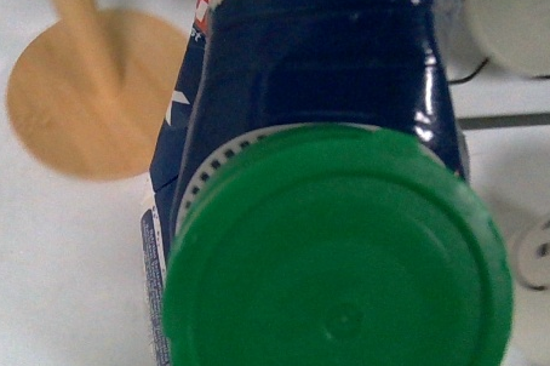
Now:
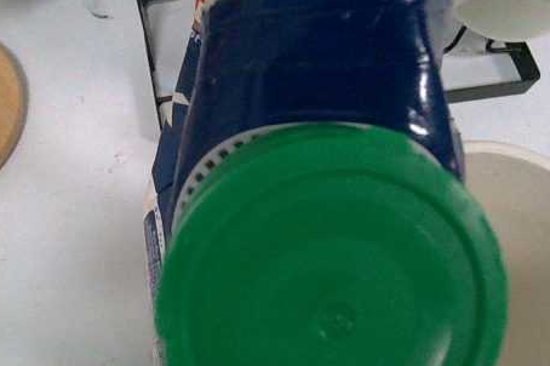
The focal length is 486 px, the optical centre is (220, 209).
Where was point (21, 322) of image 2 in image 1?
hidden
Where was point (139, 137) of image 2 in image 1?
hidden
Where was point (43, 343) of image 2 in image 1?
hidden
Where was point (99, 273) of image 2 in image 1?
hidden
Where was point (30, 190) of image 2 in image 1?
hidden
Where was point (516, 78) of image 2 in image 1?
out of view
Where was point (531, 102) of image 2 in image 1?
out of view
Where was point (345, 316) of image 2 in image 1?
on the gripper
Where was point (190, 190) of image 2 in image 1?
on the gripper
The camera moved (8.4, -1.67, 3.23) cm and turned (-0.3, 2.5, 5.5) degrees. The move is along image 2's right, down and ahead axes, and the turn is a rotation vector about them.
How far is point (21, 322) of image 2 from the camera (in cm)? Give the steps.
In image 1: hidden, so can't triangulate
Estimated depth: about 24.0 cm
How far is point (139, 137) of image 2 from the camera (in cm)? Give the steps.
In image 1: hidden, so can't triangulate
Estimated depth: about 28.0 cm
